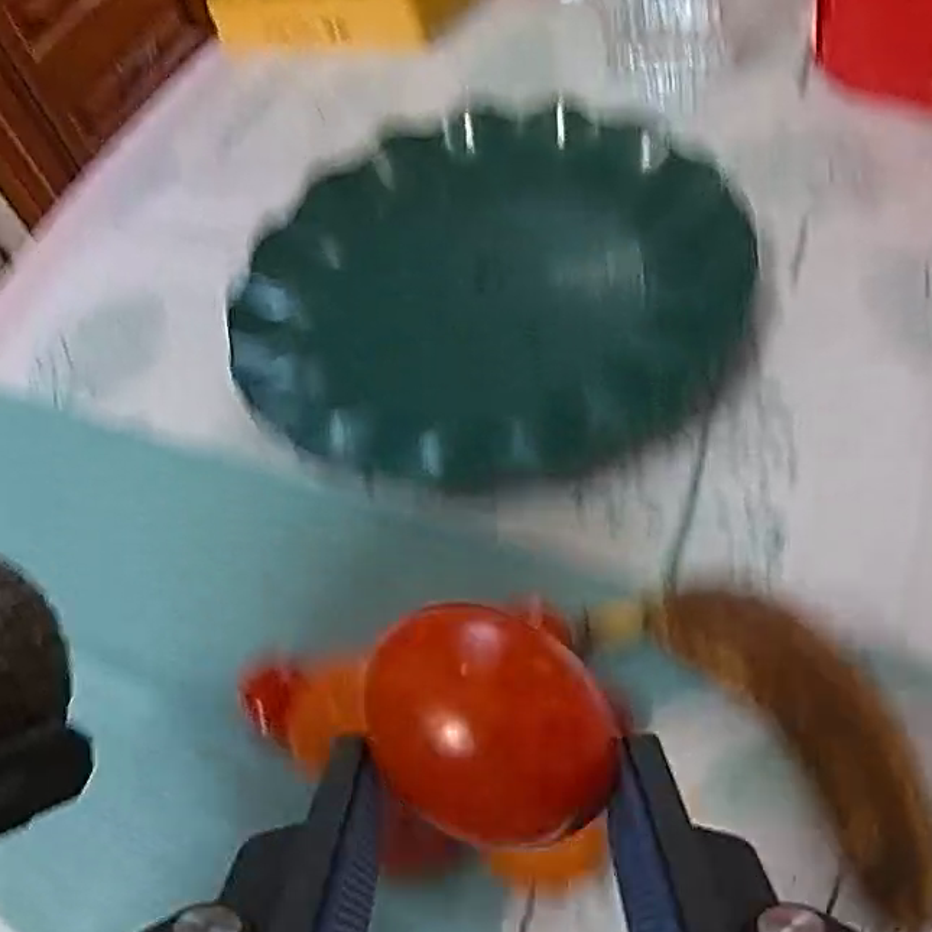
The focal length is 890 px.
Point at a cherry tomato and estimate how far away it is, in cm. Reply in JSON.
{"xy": [494, 731], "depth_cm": 10.4}
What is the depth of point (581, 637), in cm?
31.2
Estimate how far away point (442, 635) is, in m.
0.11
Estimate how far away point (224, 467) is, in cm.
38.5
